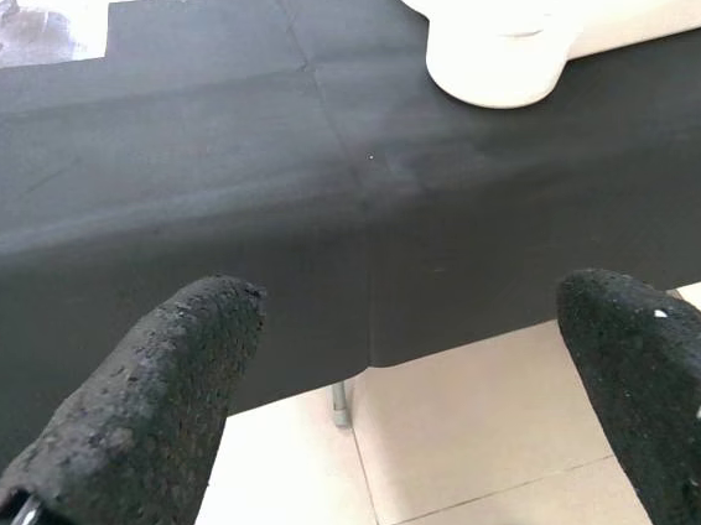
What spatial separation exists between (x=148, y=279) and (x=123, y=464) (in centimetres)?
17.0

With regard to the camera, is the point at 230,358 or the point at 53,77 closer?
the point at 230,358

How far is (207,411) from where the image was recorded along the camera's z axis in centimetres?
7.4

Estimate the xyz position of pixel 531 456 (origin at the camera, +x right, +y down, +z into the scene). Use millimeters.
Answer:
(292, 311, 805)

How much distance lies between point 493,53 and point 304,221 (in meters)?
0.10

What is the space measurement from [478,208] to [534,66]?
0.06 metres

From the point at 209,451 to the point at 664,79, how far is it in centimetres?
26.6

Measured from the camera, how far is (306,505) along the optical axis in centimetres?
77.1

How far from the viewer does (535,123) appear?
224mm

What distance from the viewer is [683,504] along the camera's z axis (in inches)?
2.51

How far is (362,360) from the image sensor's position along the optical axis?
0.937 ft

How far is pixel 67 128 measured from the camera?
0.23m

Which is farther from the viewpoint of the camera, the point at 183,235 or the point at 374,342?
the point at 374,342

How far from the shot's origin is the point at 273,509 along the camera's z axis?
2.514 ft

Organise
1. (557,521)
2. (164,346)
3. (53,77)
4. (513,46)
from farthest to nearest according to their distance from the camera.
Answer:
(557,521) > (53,77) > (513,46) > (164,346)

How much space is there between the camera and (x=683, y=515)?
64mm

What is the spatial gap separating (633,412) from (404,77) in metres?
0.20

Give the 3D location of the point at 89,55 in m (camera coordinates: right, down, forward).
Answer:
(-0.127, -0.102, 0.249)

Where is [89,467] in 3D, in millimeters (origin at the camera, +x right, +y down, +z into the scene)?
(-27, 22, 55)

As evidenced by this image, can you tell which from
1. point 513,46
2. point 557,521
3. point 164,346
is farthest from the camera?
point 557,521

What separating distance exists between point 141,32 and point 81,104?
55 mm

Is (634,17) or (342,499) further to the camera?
(342,499)

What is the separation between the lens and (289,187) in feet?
0.71
